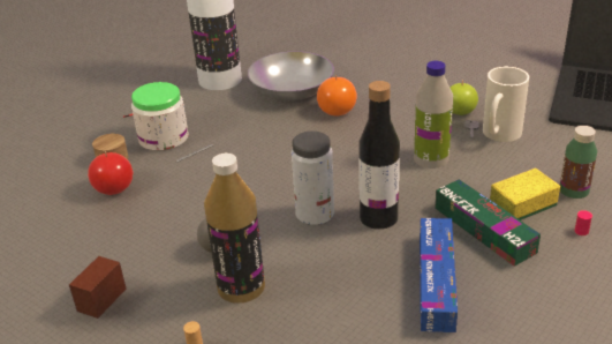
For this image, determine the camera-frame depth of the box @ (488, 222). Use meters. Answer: ~1.13 m
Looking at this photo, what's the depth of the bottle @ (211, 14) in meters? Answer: ~1.49 m
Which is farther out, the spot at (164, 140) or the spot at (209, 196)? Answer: The spot at (164, 140)
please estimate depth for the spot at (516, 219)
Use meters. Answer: ~1.13 m
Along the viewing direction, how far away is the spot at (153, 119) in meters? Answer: ~1.36 m
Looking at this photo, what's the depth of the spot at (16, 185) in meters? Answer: ~1.34 m
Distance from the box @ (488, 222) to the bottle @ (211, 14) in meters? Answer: ~0.68 m
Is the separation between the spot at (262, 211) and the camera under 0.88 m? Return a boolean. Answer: False
